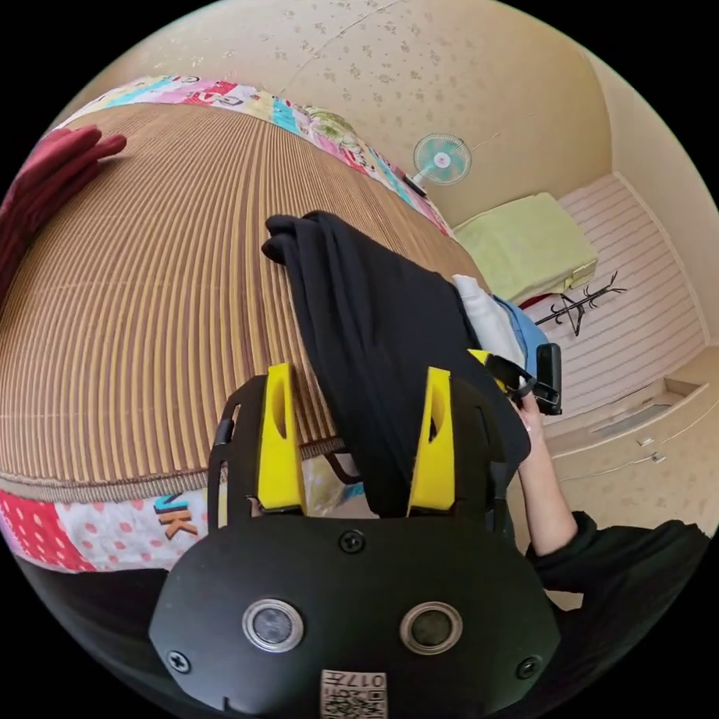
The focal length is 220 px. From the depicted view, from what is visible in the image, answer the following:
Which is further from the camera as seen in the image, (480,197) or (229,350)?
(480,197)

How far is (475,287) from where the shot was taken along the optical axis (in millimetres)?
484

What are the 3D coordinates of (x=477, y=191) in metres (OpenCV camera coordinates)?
(0.960, -1.400, 1.363)

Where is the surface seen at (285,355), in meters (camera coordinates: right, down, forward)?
(-0.064, -0.004, 0.186)

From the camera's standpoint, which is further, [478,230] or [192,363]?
[478,230]

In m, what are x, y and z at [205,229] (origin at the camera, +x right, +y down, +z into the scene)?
(-0.163, -0.139, 0.178)

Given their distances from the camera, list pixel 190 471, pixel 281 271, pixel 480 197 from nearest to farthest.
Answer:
pixel 190 471 < pixel 281 271 < pixel 480 197

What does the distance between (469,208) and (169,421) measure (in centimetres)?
227.9

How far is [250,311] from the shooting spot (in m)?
0.182

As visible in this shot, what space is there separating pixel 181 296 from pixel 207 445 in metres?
0.122

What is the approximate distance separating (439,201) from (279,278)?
1895 mm

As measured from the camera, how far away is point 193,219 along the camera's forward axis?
0.171 metres

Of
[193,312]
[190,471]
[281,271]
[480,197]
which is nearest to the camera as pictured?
[190,471]

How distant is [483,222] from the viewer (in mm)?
1603

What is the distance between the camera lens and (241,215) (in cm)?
21.5

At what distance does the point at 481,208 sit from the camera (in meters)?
1.541

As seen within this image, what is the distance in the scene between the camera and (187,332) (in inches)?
5.52

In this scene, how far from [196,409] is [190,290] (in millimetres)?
102

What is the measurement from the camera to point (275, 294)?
0.206m

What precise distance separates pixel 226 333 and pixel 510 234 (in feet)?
7.250

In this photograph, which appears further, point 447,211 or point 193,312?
point 447,211

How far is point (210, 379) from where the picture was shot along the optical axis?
0.140 m

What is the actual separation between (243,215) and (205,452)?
261 mm
